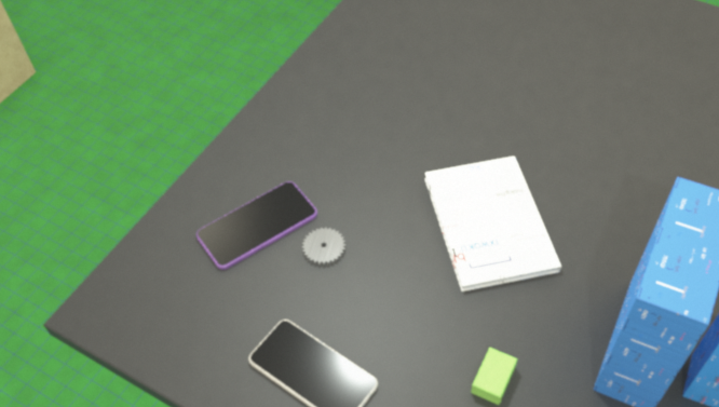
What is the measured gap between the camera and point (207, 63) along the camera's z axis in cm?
247.8

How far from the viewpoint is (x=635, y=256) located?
3.259 ft

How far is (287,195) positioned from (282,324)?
19.4 centimetres

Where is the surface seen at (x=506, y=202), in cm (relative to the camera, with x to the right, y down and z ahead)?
(19.1, -0.1, 103.6)

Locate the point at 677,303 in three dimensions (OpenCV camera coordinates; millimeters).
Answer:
(289, 91, 723)

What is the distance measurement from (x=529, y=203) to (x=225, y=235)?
1.298 ft

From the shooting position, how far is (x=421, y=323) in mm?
948

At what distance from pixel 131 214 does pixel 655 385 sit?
1605 mm

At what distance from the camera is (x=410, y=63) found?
1.222 meters

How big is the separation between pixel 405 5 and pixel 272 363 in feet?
2.168

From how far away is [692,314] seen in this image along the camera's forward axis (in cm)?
71.5

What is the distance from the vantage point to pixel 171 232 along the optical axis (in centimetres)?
104.4

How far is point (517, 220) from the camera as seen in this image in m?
1.018

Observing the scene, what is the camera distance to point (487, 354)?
2.937 feet

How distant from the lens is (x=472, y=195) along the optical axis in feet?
3.428

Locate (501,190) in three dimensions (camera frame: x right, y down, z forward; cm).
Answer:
(18.6, -1.7, 104.8)
